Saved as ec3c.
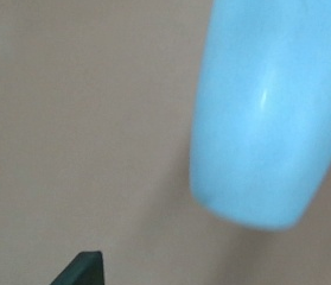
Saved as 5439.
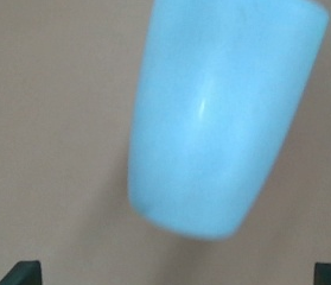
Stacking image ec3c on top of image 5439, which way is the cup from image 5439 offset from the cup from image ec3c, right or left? Left.
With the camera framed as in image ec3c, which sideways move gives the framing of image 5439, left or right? Right.
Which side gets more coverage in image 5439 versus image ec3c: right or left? Right.
